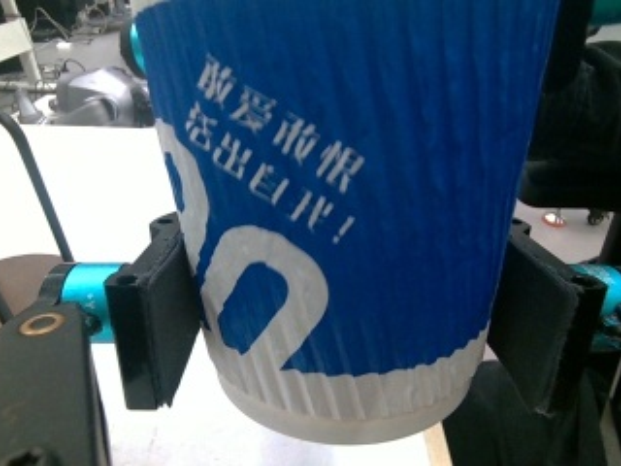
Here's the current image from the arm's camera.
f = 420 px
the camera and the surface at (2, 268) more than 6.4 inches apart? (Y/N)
Y.
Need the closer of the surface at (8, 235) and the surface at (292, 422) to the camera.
The surface at (292, 422).
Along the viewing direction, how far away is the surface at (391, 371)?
Around 2.9 inches.
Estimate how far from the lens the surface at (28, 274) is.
Around 11.4 inches.
